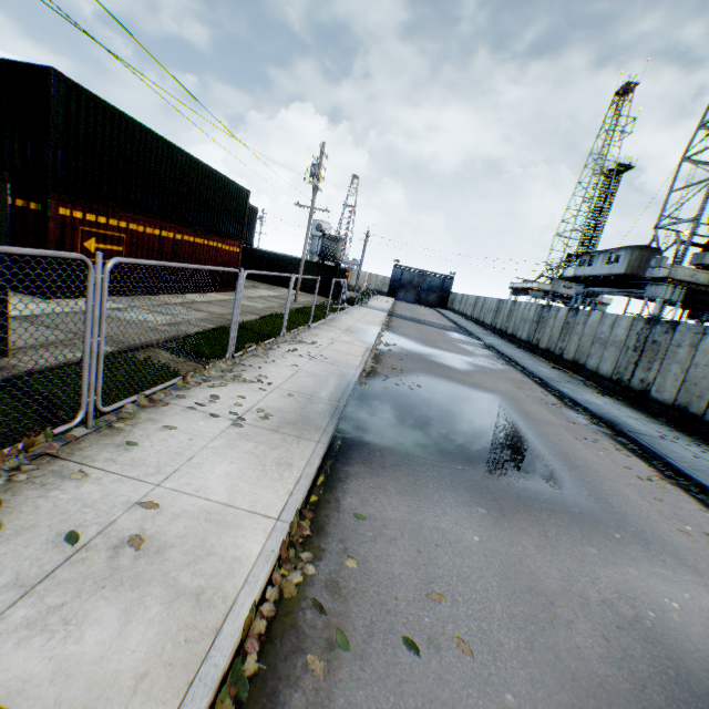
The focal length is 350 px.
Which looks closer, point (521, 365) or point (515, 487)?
point (515, 487)

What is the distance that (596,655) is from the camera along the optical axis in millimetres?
3176

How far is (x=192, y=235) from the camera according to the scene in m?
16.5

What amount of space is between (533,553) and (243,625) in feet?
11.5

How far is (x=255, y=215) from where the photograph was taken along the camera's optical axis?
27.8 m

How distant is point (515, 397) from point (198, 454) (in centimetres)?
1057

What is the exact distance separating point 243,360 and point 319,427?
3.40 metres

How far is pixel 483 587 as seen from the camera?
144 inches

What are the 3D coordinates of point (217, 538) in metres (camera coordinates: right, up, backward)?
(-1.26, -1.70, -3.27)

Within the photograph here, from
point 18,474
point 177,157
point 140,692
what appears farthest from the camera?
point 177,157

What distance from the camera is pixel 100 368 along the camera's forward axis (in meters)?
4.44

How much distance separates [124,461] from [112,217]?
37.0ft

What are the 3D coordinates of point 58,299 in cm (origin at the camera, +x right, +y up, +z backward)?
(-890, 165, -1065)

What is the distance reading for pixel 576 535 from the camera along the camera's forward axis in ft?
16.1

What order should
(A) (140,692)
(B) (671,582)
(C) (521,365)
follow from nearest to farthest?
(A) (140,692)
(B) (671,582)
(C) (521,365)

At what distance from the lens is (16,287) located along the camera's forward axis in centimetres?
1099

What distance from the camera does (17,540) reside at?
2.83 m

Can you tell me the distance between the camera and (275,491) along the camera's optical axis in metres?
4.12

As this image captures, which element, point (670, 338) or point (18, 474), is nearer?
point (18, 474)

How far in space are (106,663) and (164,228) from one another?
51.3ft

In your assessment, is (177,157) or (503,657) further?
(177,157)

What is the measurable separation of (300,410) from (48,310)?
7854 mm

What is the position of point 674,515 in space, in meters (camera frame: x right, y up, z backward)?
(5.51, -2.78, -6.11)
